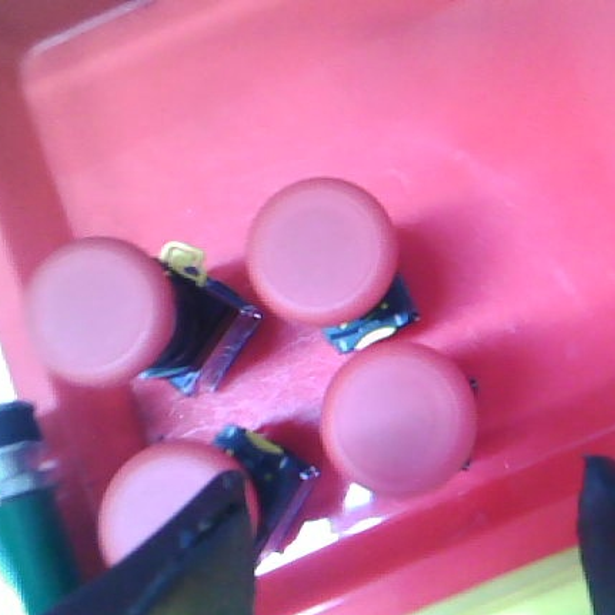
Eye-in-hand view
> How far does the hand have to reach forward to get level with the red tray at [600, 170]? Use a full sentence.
The approach depth from the fingertips to the red tray at [600, 170] is about 16 cm.
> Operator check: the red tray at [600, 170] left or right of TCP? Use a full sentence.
In the photo, the red tray at [600, 170] is found to the right of the gripper.
